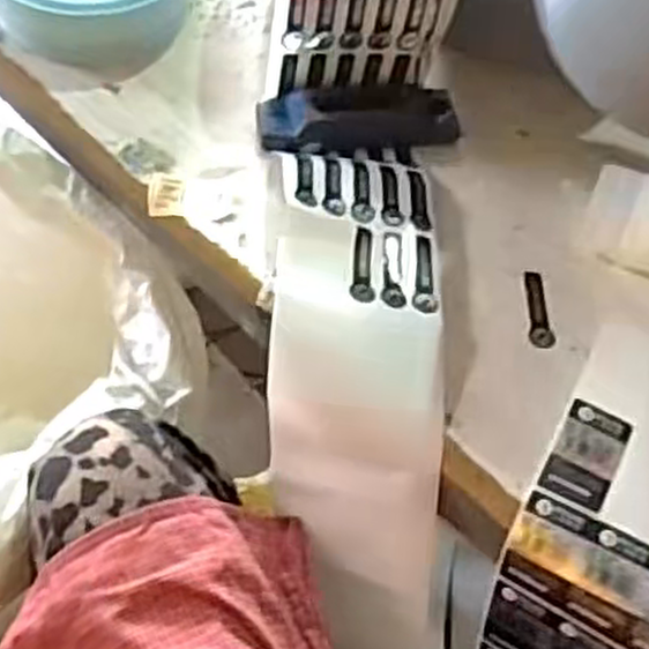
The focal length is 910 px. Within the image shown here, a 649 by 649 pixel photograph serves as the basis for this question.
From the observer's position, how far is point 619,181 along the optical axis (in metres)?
0.59

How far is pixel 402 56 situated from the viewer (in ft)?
2.02

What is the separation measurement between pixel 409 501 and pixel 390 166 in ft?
0.71

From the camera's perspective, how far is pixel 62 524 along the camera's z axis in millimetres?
490

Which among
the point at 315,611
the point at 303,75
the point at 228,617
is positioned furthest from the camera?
the point at 303,75

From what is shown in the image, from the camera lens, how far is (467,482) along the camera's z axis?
513 millimetres

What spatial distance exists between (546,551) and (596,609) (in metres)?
0.04

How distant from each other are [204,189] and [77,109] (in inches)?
4.36

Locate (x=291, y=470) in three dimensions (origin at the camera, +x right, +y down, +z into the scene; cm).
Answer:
(-2.1, 8.5, 53.7)

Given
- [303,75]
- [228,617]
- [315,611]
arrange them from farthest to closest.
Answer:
[303,75] > [315,611] > [228,617]

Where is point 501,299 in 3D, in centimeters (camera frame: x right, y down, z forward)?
(10.3, -1.5, 56.9)

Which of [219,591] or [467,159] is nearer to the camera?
[219,591]

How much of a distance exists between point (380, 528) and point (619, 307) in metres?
0.19

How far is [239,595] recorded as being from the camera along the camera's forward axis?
48.5 cm

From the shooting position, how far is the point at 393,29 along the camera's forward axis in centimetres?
59.7

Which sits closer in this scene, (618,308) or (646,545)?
(646,545)

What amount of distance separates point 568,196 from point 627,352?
11.7cm

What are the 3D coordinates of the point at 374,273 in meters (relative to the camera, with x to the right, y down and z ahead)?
(0.028, -0.031, 0.552)

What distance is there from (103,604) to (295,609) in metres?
0.12

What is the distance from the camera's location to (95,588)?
47.0 centimetres

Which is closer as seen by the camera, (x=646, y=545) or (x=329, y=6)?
(x=646, y=545)

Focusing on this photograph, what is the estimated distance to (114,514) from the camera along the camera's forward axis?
0.48 metres

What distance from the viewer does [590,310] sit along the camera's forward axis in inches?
22.45
